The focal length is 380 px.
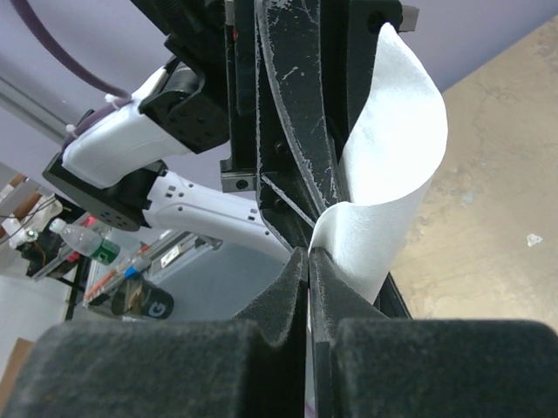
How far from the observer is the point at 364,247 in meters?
0.113

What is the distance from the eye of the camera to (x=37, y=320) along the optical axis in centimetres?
265.1

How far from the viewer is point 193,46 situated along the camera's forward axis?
0.235 metres

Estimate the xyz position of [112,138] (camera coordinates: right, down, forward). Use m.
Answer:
(-0.148, -0.063, 0.353)

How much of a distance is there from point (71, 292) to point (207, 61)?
3.191 metres

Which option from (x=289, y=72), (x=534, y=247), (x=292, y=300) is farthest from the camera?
(x=534, y=247)

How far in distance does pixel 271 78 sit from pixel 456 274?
43.3 cm

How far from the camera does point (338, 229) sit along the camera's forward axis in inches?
4.63

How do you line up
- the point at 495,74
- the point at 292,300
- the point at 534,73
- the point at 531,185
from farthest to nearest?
the point at 495,74, the point at 534,73, the point at 531,185, the point at 292,300

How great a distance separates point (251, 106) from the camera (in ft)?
0.529

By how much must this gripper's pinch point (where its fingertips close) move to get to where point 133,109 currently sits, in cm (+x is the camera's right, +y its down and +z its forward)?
(-12.8, -9.8, 16.7)

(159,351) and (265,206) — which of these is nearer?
(159,351)

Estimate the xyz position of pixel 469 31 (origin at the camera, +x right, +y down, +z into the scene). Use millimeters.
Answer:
(331, -309, 630)

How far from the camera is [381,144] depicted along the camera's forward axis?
0.386ft

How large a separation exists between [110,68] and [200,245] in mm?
402

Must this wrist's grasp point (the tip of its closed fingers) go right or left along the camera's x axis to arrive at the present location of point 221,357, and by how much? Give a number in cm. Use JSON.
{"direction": "left", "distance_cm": 1.7}

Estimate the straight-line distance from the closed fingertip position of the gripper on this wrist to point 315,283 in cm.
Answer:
4.4

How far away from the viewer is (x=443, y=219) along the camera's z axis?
20.87 inches

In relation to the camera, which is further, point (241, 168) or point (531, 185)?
point (531, 185)

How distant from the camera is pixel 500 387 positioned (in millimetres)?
28

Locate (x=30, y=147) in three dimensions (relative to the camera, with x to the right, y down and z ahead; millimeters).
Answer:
(-502, -125, 815)

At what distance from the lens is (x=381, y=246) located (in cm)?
11.0

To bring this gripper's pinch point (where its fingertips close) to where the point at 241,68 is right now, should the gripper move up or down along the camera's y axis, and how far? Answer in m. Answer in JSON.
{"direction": "up", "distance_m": 0.073}

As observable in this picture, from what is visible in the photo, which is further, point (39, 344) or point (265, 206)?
point (265, 206)

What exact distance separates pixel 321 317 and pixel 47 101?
2.198 ft

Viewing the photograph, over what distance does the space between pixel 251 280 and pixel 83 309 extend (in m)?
2.557

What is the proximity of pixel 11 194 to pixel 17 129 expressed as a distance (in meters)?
0.244
